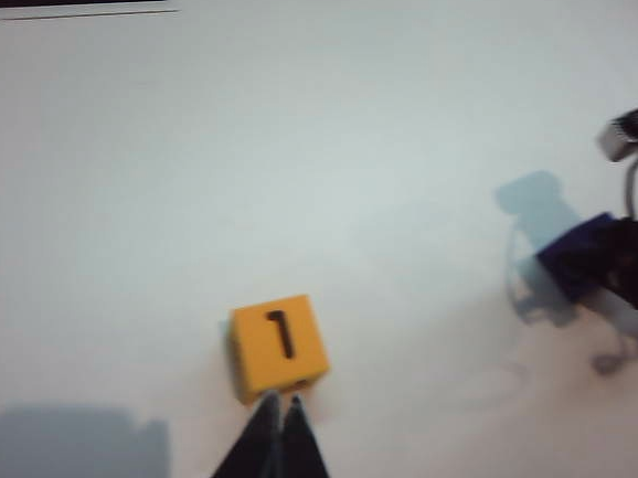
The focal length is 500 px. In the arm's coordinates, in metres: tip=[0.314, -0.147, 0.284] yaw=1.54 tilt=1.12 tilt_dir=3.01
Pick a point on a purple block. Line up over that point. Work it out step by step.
Purple block: at (576, 258)
Spot straight below the gripper: below the picture
Offset right in the picture ≈ 0.262 m
Offset up in the picture ≈ 0.189 m
Picture right, in the arm's axes = (cos(yaw), sin(yaw)) = (cos(1.54), sin(1.54)) = (0.031, 1.000)
Picture up, in the arm's axes = (-sin(yaw), cos(yaw)) = (-1.000, 0.031)
Move = offset right * picture right + offset up * picture up = 0.262 * (0.031, 1.000) + 0.189 * (-1.000, 0.031) = (-0.181, 0.268) m
Target = tip + move = (0.314, -0.147) + (-0.181, 0.268) = (0.133, 0.121) m
Distance to move = sqrt((-0.181)^2 + 0.268^2) = 0.323 m
Lined up before moving (within 0.02 m)? 0.323 >= 0.02, so no
